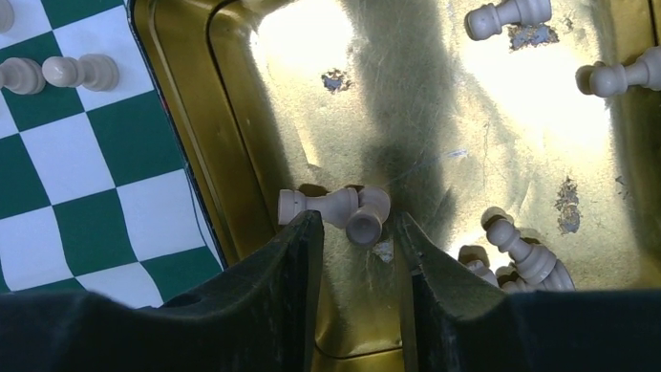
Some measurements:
The side of the gripper that the pale pawn at (91,71) is on is the left.
The forward distance from the fingertips along the approach axis to the pale pawn at (91,71) is 2.3in.
